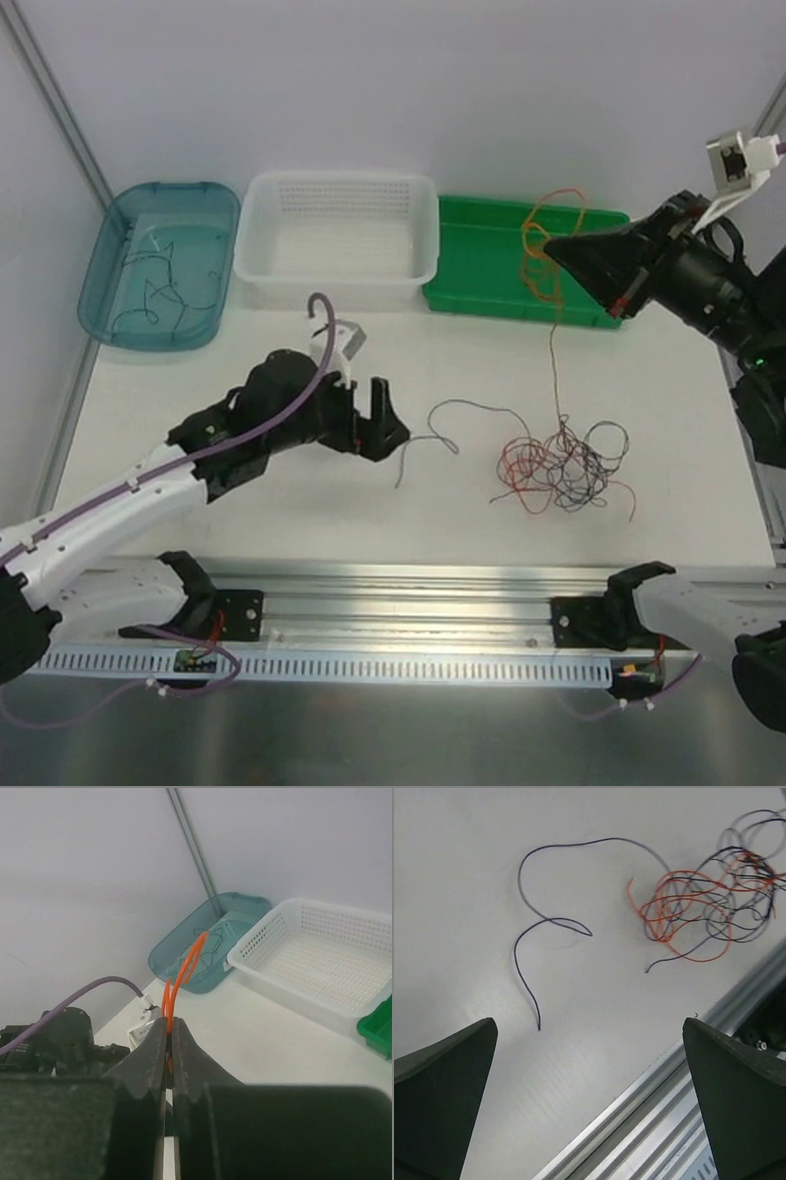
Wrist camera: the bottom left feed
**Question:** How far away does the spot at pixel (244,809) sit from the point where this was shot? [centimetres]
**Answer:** 76.4 centimetres.

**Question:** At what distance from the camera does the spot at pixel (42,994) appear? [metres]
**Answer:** Maybe 0.855 metres.

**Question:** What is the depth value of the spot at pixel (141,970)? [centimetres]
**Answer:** About 104.1 centimetres.

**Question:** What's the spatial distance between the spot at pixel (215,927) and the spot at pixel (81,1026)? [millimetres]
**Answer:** Roughly 770 millimetres in a straight line.

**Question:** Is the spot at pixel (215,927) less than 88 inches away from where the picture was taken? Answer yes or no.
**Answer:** Yes.

